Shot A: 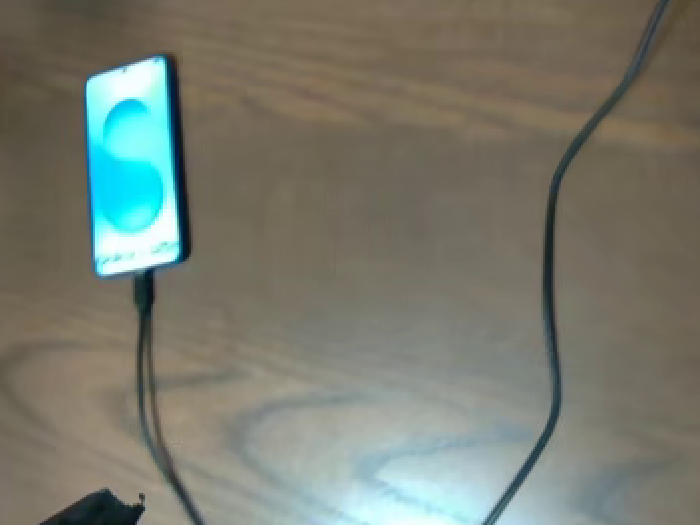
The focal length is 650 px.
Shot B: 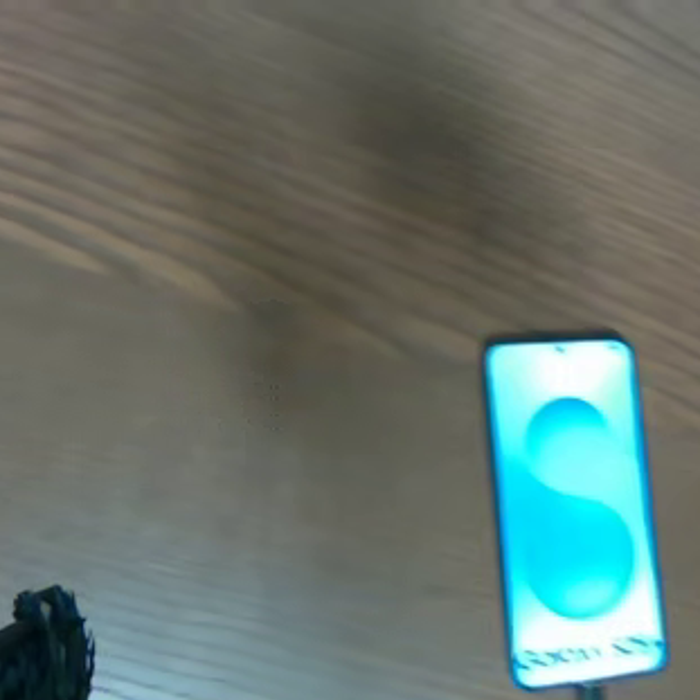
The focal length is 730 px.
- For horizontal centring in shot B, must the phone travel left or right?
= left
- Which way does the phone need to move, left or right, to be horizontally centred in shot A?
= right
